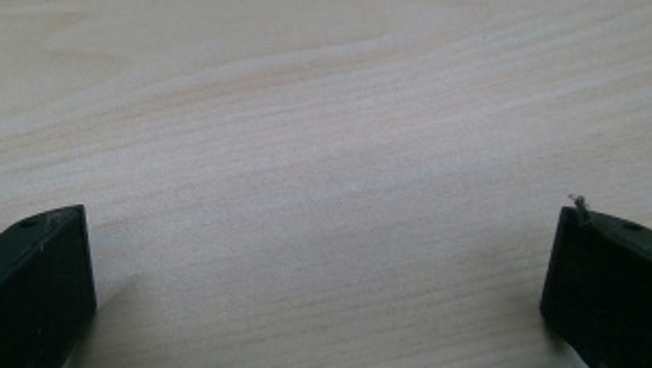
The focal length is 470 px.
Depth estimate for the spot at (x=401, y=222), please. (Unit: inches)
4.3 inches

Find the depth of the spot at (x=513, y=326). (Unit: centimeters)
9.9 centimeters

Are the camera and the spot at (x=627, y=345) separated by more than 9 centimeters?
no

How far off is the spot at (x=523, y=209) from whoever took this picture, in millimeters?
113 millimeters

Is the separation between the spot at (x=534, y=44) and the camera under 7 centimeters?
no

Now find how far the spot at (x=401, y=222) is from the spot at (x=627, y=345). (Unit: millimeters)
49 millimeters

